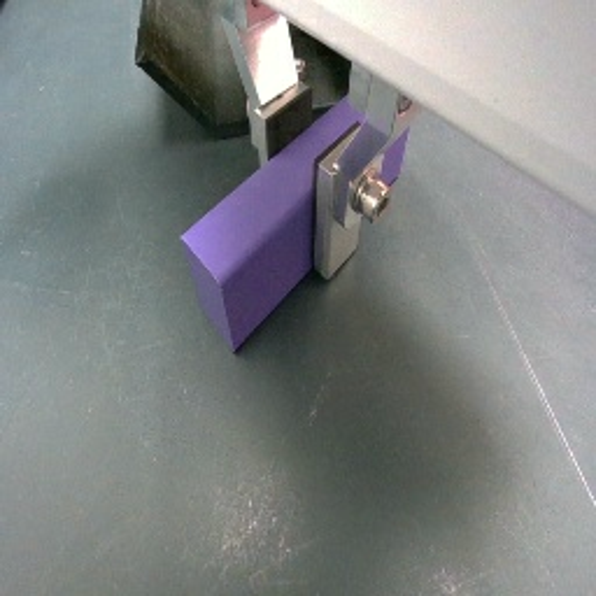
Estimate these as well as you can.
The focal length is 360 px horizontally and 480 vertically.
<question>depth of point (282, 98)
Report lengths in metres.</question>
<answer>0.15 metres</answer>
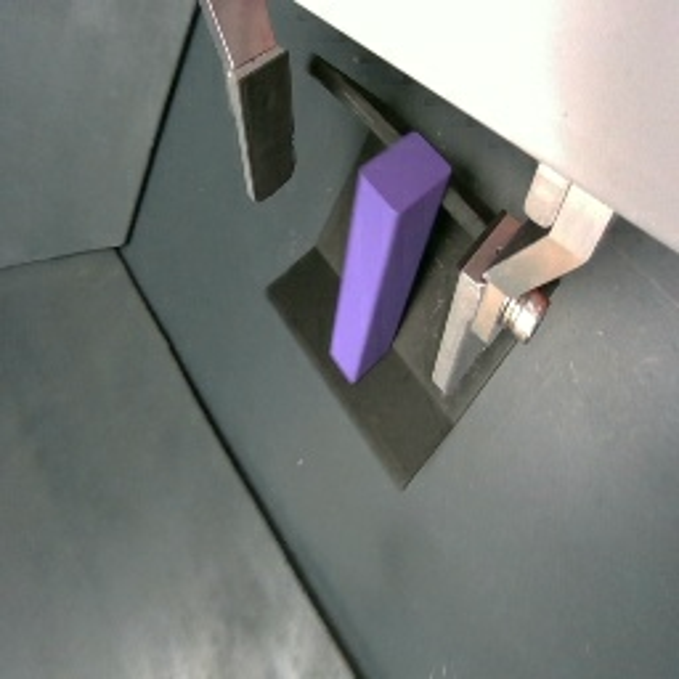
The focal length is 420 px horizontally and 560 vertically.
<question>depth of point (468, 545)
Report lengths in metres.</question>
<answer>0.24 metres</answer>
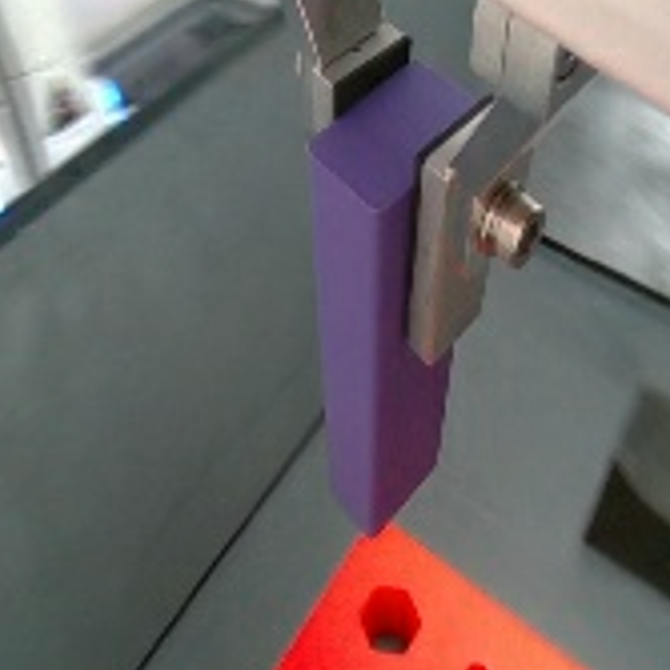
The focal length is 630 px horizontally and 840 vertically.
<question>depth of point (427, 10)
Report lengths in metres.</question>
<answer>0.64 metres</answer>
